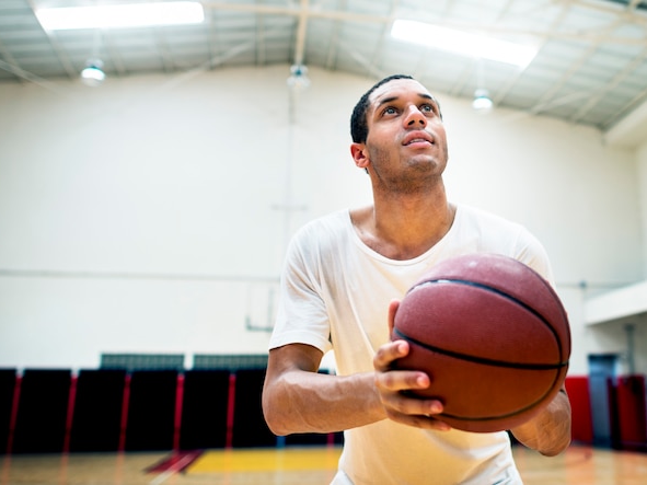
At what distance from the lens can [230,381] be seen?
963 centimetres

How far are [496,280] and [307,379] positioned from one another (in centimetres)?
55

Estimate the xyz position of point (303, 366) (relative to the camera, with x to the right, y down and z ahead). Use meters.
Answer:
(-0.06, 0.35, 1.55)

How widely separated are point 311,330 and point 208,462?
6.84 meters

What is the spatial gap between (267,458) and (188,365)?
296 centimetres

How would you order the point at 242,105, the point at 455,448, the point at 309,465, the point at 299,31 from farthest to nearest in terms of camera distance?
1. the point at 242,105
2. the point at 299,31
3. the point at 309,465
4. the point at 455,448

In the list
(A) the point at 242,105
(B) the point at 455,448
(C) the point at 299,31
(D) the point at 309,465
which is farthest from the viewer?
(A) the point at 242,105

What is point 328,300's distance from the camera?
1.71 metres

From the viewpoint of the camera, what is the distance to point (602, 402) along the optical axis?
11.6 meters

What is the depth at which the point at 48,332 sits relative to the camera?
10.2 metres

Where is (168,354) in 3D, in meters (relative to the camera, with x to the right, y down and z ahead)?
(-2.96, 2.13, 10.42)

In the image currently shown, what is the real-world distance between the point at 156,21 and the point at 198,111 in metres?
2.20

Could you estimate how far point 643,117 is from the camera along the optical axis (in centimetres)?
1119

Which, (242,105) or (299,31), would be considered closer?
(299,31)

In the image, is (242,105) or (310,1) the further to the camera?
(242,105)

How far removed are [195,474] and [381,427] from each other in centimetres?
550

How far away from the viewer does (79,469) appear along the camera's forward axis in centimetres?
710

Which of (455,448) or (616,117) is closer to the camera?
(455,448)

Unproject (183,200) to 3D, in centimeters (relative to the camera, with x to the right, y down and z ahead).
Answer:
(-286, -85, 1115)

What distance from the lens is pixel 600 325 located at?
469 inches

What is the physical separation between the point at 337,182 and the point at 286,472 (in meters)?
6.44

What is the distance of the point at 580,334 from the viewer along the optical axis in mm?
11818

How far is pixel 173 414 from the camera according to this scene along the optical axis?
9339mm
